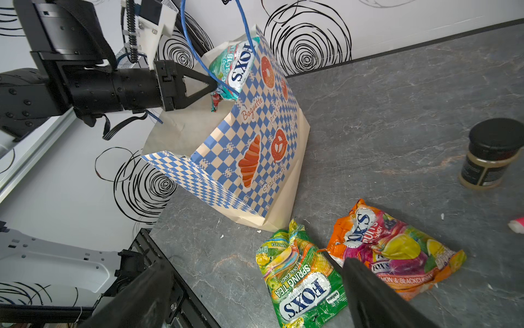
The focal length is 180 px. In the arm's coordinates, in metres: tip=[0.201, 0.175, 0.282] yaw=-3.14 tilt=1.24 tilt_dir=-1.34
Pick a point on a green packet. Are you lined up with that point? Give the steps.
Green packet: at (303, 280)
Going straight down, the gripper lands at: (354, 306)
Gap right in the image ≈ -0.064 m
Gap up in the image ≈ 0.033 m
Image right, in the arm's axes = (cos(yaw), sin(yaw)) = (cos(-3.14), sin(-3.14)) = (-1.000, -0.002)
Image up, in the arm's axes = (-sin(yaw), cos(yaw)) = (0.002, -1.000)
Move = gap right × image right + gap up × image up = -0.064 × (-1.000, -0.002) + 0.033 × (0.002, -1.000) = (0.064, -0.033) m
New position = tip + move = (0.201, 0.175) + (0.064, -0.033) = (0.265, 0.142) m
Length of the move = √(0.064² + (-0.033)²) = 0.072 m
Lined up (within 0.02 m)? 0.072 ≥ 0.02, so no
